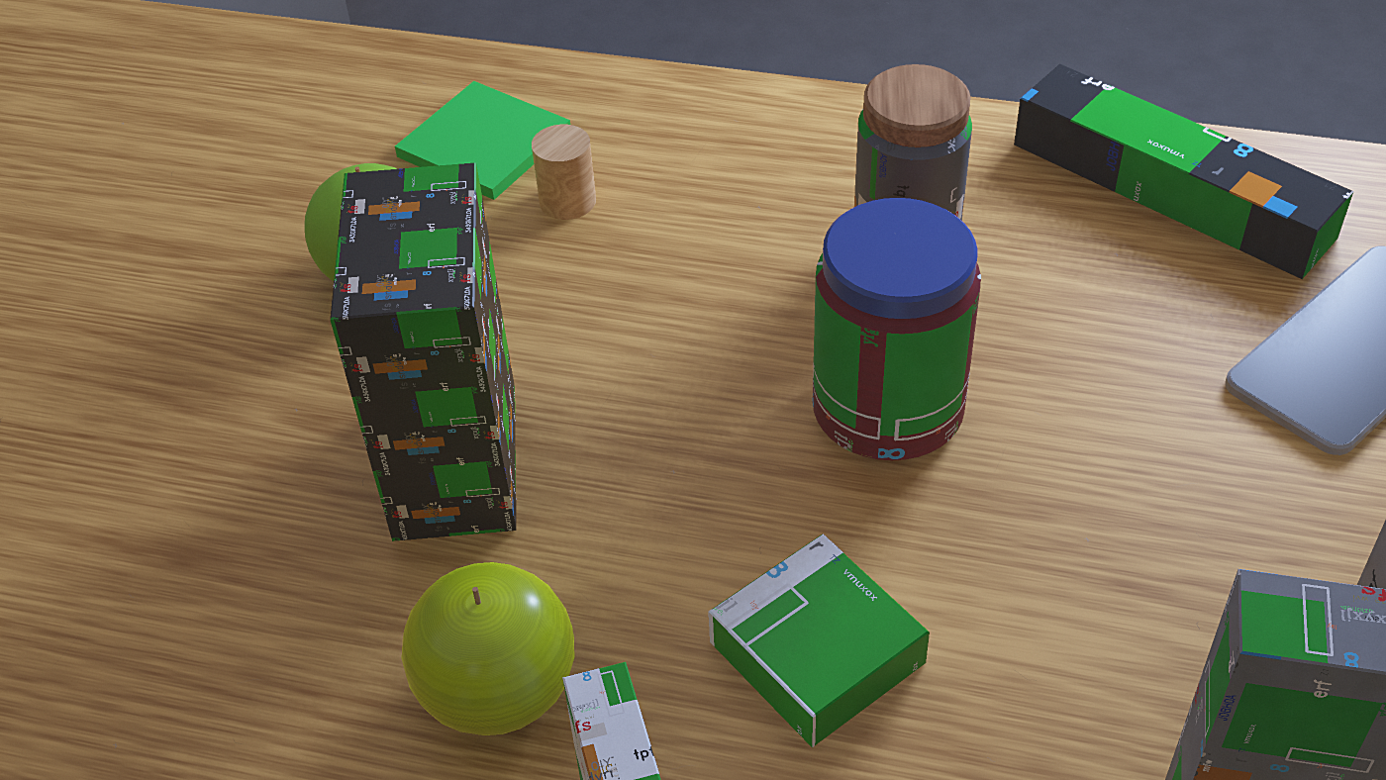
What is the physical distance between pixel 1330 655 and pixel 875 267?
30.1 cm

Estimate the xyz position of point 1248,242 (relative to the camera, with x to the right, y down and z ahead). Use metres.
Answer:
(0.326, -0.087, 0.967)

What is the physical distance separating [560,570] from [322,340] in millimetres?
224

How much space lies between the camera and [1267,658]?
582mm

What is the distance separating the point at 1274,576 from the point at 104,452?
2.010ft

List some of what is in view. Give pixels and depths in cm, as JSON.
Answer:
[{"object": "tile", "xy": [480, 136], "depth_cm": 106.1}, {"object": "jar", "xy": [894, 328], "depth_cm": 79.9}]

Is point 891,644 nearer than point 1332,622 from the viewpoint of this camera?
No

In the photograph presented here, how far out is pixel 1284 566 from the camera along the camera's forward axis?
82.1cm

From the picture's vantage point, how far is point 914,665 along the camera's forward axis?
78.2cm

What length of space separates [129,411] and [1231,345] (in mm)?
618

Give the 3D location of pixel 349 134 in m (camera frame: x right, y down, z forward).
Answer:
(-0.225, -0.168, 1.082)

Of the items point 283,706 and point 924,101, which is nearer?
point 283,706

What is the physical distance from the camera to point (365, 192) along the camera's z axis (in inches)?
31.07

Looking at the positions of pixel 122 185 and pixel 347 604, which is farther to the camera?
pixel 122 185

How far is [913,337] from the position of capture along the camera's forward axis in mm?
800

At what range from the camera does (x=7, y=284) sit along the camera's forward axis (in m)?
0.996

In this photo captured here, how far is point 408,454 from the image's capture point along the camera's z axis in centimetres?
80.3

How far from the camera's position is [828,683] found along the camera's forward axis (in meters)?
0.752
